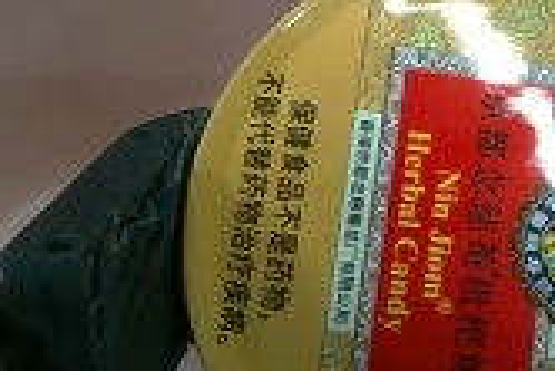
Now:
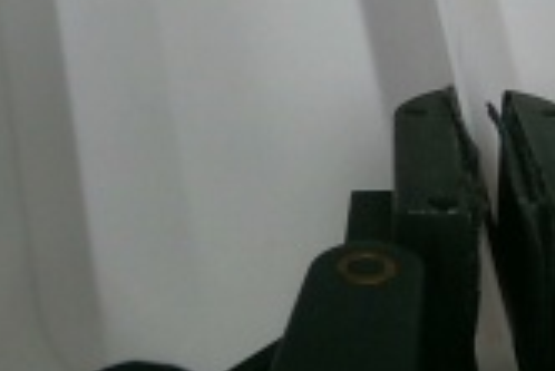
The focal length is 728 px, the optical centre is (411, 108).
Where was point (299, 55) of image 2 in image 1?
out of view
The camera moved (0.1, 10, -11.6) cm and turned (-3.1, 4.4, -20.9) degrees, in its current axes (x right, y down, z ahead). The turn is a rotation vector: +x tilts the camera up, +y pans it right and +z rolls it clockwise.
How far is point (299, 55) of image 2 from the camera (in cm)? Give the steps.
In image 1: out of view, so can't triangulate
Estimated depth ≈ 18.0 cm
